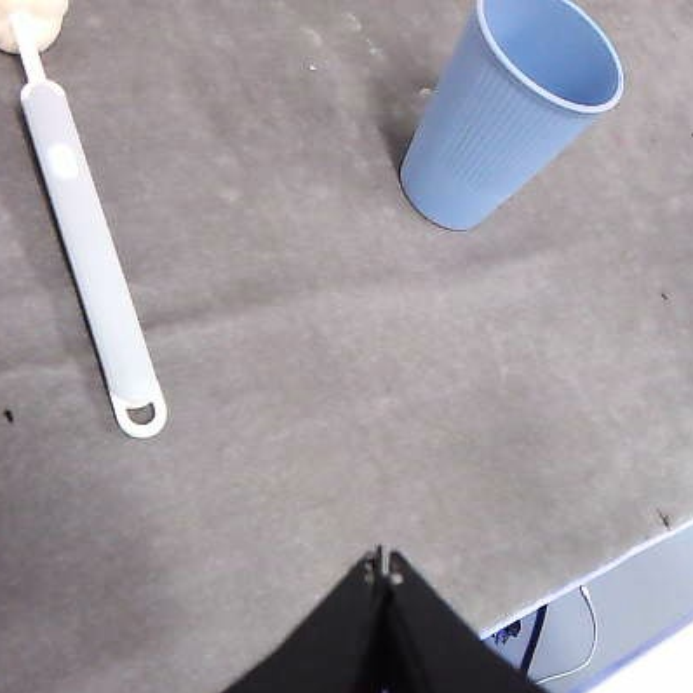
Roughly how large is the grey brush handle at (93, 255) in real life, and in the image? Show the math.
Actual size ~ 16.4 cm
Edges: (40, 81), (148, 436)
Size in pixels = sqrt((148 - 40)**2 + (436 - 81)**2) = 371 px
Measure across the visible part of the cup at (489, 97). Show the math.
Actual size ~ 6.8 cm
Edges: (453, 56), (546, 162)
Size in pixels = sqrt((546 - 453)**2 + (162 - 56)**2) = 141 px
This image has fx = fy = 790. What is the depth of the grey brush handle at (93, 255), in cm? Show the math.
Distance = focal length * actual size / size in pixels = 790 * 16.4 / 371 = 34.9 cm
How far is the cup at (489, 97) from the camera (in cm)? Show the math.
Distance = focal length * actual size / size in pixels = 790 * 6.8 / 141 = 38.1 cm
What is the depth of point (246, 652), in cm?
29.7
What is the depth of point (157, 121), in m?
0.393
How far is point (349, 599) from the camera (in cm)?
11.1
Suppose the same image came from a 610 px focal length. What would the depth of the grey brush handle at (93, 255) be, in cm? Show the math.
Distance = focal length * actual size / size in pixels = 610 * 16.4 / 371 = 27.0 cm
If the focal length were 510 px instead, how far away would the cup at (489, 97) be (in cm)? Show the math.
Distance = focal length * actual size / size in pixels = 510 * 6.8 / 141 = 24.6 cm
